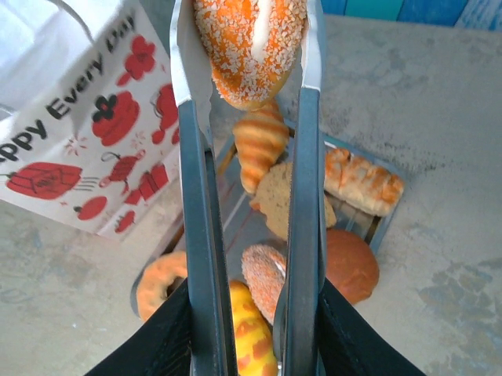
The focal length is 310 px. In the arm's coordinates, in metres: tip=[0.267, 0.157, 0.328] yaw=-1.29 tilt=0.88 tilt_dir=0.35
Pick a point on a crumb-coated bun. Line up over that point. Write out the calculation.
Crumb-coated bun: pixel (263, 265)
Going straight down, the gripper lands at: (280, 307)
Offset right in the picture ≈ -0.017 m
Offset up in the picture ≈ 0.046 m
Picture right, in the arm's axes = (cos(yaw), sin(yaw)) = (cos(-1.29), sin(-1.29)) = (0.277, -0.961)
Picture up, in the arm's axes = (-sin(yaw), cos(yaw)) = (0.961, 0.277)
Move = offset right * picture right + offset up * picture up = -0.017 * (0.277, -0.961) + 0.046 * (0.961, 0.277) = (0.039, 0.029) m
Target = tip + move = (0.267, 0.157) + (0.039, 0.029) = (0.306, 0.186) m
Length of the move = sqrt(0.039^2 + 0.029^2) = 0.049 m
Already lined up (within 0.02 m)? 0.049 >= 0.02, so no
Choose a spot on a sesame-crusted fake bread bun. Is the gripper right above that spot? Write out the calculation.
Sesame-crusted fake bread bun: pixel (252, 37)
Going straight down, the gripper lands at: (280, 307)
Offset right in the picture ≈ -0.001 m
Offset up in the picture ≈ 0.105 m
Picture right, in the arm's axes = (cos(yaw), sin(yaw)) = (cos(-1.29), sin(-1.29)) = (0.277, -0.961)
Picture up, in the arm's axes = (-sin(yaw), cos(yaw)) = (0.961, 0.277)
Move = offset right * picture right + offset up * picture up = -0.001 * (0.277, -0.961) + 0.105 * (0.961, 0.277) = (0.101, 0.030) m
Target = tip + move = (0.267, 0.157) + (0.101, 0.030) = (0.368, 0.187) m
Length of the move = sqrt(0.101^2 + 0.030^2) = 0.105 m
Lined up (within 0.02 m)? 0.105 >= 0.02, so no
